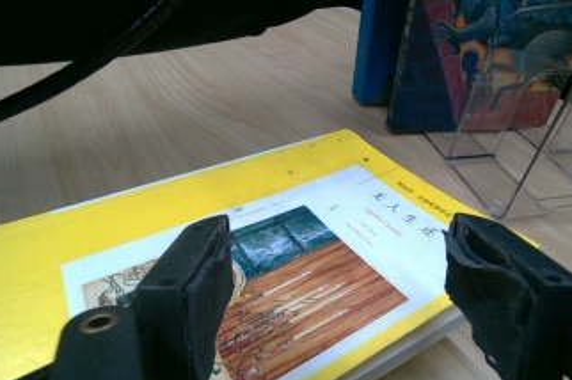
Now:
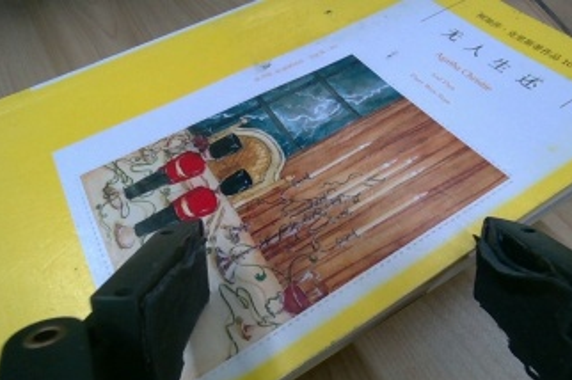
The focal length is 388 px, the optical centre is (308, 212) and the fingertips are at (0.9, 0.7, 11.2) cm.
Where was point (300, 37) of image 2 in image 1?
[267, 189]
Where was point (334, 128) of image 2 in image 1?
[285, 259]
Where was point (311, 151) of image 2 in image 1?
[267, 276]
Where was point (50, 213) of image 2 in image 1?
[52, 315]
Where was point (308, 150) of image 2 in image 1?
[264, 275]
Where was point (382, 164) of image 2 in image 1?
[318, 287]
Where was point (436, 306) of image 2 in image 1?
out of view
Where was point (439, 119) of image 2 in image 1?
[363, 256]
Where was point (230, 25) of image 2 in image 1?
[215, 176]
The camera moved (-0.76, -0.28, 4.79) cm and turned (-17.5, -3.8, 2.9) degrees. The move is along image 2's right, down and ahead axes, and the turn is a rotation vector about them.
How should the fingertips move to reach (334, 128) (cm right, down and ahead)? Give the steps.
In image 1: (285, 259)
Lens distortion: small, but the parallax is too slight for a reliable depth
Depth ≈ 13.2 cm
Right of the camera = (x - centre x) × depth / focal length = (334 - 308) × 13.2 / 388 = 0.9 cm
Down from the camera = (y - centre y) × depth / focal length = (128 - 212) × 13.2 / 388 = -2.9 cm
From the fingertips = (right, down, depth) - fingertips = (0.9, -2.9, 13.2) - (0.9, 0.7, 11.2) = (0.0, -3.6, 2.0) cm
Would closing now pinch that exact spot? no
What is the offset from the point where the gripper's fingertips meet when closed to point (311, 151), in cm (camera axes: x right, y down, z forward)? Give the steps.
In image 1: (267, 276)
Lens distortion: small
With the camera's turn undone = (267, 276) rotated by (17.5, 3.8, -2.9) degrees = (293, 158)
Shift in x = 293 - 311 = -18 px
Pixels from centre = 293 - 308 = -15 px
Depth = (focal length × move right - pixels from centre × move ahead) / shift = (388 × (-0.76) - (-15) × 4.79) / (-18) = (-294.88 - (-71.85)) / (-18) = -223.03 / (-18) = 12.4 cm
Right of the camera = (x - centre x) × depth / focal length = (311 - 308) × 12.4 / 388 = 0.1 cm
Down from the camera = (y - centre y) × depth / focal length = (151 - 212) × 12.4 / 388 = -1.9 cm
From the fingertips = (right, down, depth) - fingertips = (0.1, -1.9, 12.4) - (0.9, 0.7, 11.2) = (-0.8, -2.6, 1.2) cm
Would closing now pinch that exact spot? no
